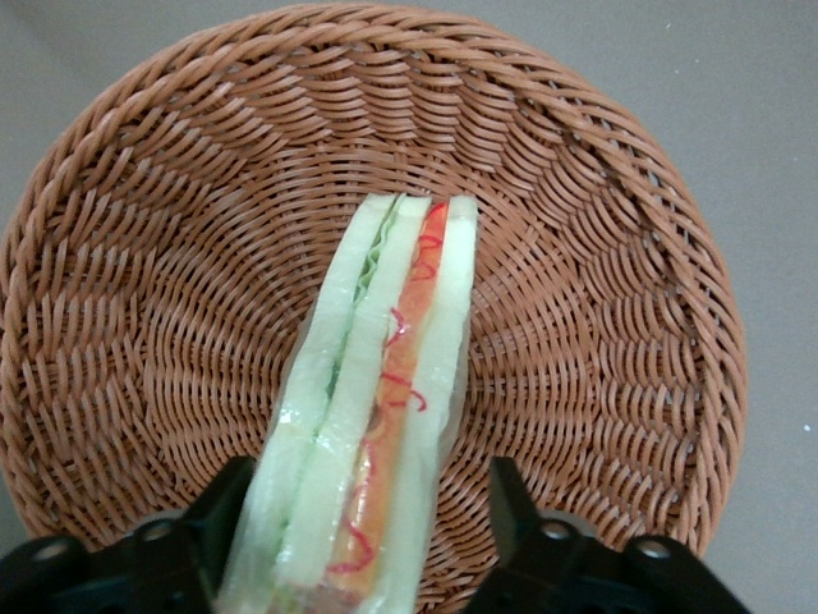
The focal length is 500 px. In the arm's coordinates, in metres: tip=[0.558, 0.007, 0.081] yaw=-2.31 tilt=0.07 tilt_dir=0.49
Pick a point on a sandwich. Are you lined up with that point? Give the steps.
Sandwich: pixel (384, 370)
Spot straight below the gripper: (375, 472)
Error right in the image ≈ 0.005 m
Error up in the image ≈ 0.037 m
Image right, in the arm's axes = (cos(yaw), sin(yaw)) = (cos(-2.31), sin(-2.31)) = (-0.674, -0.739)
Image up, in the arm's axes = (-sin(yaw), cos(yaw)) = (0.739, -0.674)
Move = error right × image right + error up × image up = 0.005 × (-0.674, -0.739) + 0.037 × (0.739, -0.674) = (0.024, -0.029) m
New position = tip + move = (0.558, 0.007) + (0.024, -0.029) = (0.582, -0.022) m
Distance to move = √(0.024² + (-0.029)²) = 0.038 m
Lined up (within 0.02 m)? 0.038 ≥ 0.02, so no
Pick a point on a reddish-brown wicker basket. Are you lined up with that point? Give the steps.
Reddish-brown wicker basket: pixel (166, 280)
Spot straight below the gripper: (375, 472)
Error right in the image ≈ -0.106 m
Error up in the image ≈ 0.059 m
Image right, in the arm's axes = (cos(yaw), sin(yaw)) = (cos(-2.31), sin(-2.31)) = (-0.674, -0.739)
Image up, in the arm's axes = (-sin(yaw), cos(yaw)) = (0.739, -0.674)
Move = error right × image right + error up × image up = -0.106 × (-0.674, -0.739) + 0.059 × (0.739, -0.674) = (0.115, 0.039) m
New position = tip + move = (0.558, 0.007) + (0.115, 0.039) = (0.673, 0.046) m
Distance to move = √(0.115² + 0.039²) = 0.121 m
Lined up (within 0.02 m)? 0.121 ≥ 0.02, so no
